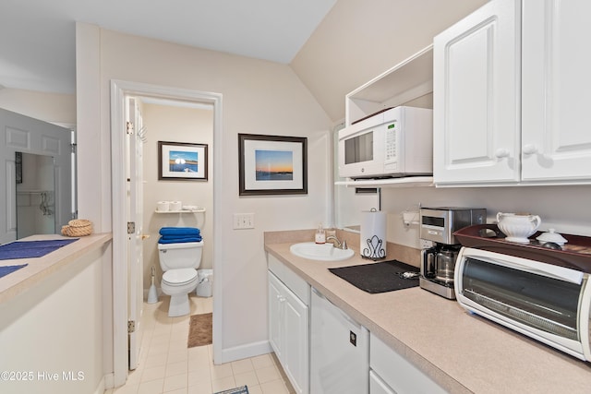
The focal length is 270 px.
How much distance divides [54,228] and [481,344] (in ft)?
10.3

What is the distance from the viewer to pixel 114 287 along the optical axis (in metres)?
1.77

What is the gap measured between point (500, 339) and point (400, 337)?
287 mm

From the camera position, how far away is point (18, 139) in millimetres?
1912

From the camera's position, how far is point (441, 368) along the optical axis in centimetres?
66

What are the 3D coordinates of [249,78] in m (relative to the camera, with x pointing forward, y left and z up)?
(2.09, 0.36, 0.92)

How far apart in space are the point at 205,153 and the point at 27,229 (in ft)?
5.90

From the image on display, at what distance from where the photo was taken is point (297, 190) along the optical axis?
2256 mm

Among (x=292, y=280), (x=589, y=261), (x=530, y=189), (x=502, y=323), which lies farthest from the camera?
(x=292, y=280)

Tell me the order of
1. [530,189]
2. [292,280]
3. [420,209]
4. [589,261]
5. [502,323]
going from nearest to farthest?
[589,261]
[502,323]
[530,189]
[420,209]
[292,280]

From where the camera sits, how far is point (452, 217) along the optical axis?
3.50ft

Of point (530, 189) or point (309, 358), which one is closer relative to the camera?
point (530, 189)

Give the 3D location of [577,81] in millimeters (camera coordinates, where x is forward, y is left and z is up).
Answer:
(655, -691, 283)

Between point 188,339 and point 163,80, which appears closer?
point 163,80

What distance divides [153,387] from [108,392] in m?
0.28

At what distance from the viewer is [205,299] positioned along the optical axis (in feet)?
10.3

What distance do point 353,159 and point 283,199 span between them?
84 centimetres

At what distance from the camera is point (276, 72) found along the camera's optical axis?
2.17 meters

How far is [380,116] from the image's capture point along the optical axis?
1.30 meters

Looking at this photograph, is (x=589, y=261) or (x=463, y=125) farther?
(x=463, y=125)

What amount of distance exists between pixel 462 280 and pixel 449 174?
0.38 metres

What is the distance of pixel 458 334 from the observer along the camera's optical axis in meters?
0.81

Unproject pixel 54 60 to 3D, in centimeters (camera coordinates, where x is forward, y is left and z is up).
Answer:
(212, 190, 108)
